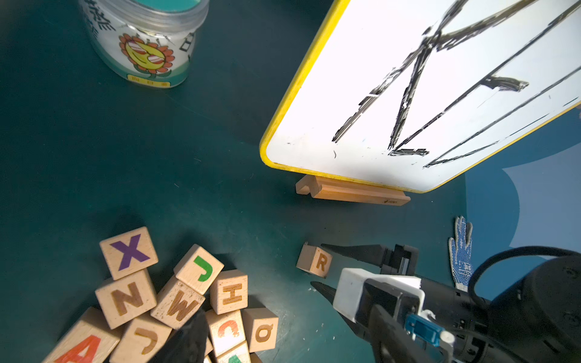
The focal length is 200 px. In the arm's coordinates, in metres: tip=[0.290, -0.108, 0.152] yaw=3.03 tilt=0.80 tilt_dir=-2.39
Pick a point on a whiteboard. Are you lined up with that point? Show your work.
Whiteboard: at (424, 82)
Going straight down, the gripper lands at: (220, 267)
Offset right in the image ≈ 0.117 m
Offset up in the image ≈ 0.139 m
Image right, in the arm's axes = (cos(yaw), sin(yaw)) = (cos(3.03), sin(3.03)) = (-0.994, 0.111)
Image up, in the arm's axes = (-sin(yaw), cos(yaw)) = (-0.111, -0.994)
Move = offset right · image right + offset up · image up = 0.117 · (-0.994, 0.111) + 0.139 · (-0.111, -0.994) = (-0.132, -0.125) m
Goal = tip + move = (0.290, -0.108) + (-0.132, -0.125) = (0.158, -0.233) m
Distance to move = √((-0.132)² + (-0.125)²) = 0.182 m
Lined up (within 0.02 m)? 0.182 ≥ 0.02, so no
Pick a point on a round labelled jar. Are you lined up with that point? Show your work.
Round labelled jar: at (142, 34)
Going straight down, the gripper lands at: (220, 267)
Offset right in the image ≈ -0.066 m
Offset up in the image ≈ 0.155 m
Image right, in the arm's axes = (cos(yaw), sin(yaw)) = (cos(3.03), sin(3.03)) = (-0.994, 0.111)
Image up, in the arm's axes = (-sin(yaw), cos(yaw)) = (-0.111, -0.994)
Move = offset right · image right + offset up · image up = -0.066 · (-0.994, 0.111) + 0.155 · (-0.111, -0.994) = (0.048, -0.161) m
Goal = tip + move = (0.290, -0.108) + (0.048, -0.161) = (0.338, -0.269) m
Distance to move = √(0.048² + (-0.161)²) = 0.168 m
Lined up (within 0.02 m)? 0.168 ≥ 0.02, so no
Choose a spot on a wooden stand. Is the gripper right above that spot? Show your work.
Wooden stand: at (325, 188)
Going straight down, the gripper lands at: (220, 267)
Offset right in the image ≈ 0.104 m
Offset up in the image ≈ 0.072 m
Image right, in the arm's axes = (cos(yaw), sin(yaw)) = (cos(3.03), sin(3.03)) = (-0.994, 0.111)
Image up, in the arm's axes = (-sin(yaw), cos(yaw)) = (-0.111, -0.994)
Move = offset right · image right + offset up · image up = 0.104 · (-0.994, 0.111) + 0.072 · (-0.111, -0.994) = (-0.111, -0.060) m
Goal = tip + move = (0.290, -0.108) + (-0.111, -0.060) = (0.179, -0.168) m
Distance to move = √((-0.111)² + (-0.060)²) = 0.126 m
Lined up (within 0.02 m)? 0.126 ≥ 0.02, so no
